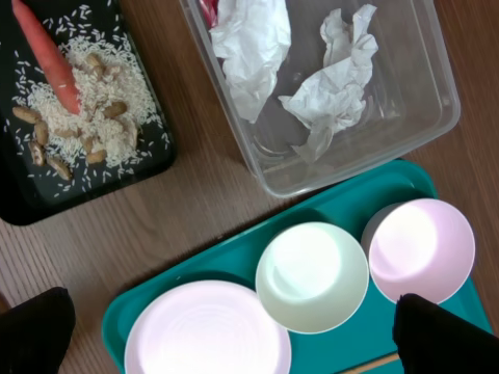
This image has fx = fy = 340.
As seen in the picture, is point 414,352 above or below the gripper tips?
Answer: In the picture, point 414,352 is below the gripper tips.
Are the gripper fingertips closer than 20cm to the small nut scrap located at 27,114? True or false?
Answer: false
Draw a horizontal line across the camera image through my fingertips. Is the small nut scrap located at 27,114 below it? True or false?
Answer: False.
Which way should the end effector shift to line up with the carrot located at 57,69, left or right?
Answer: Left, judging by the image.
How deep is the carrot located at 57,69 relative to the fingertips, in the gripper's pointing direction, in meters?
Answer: 0.27m ahead.
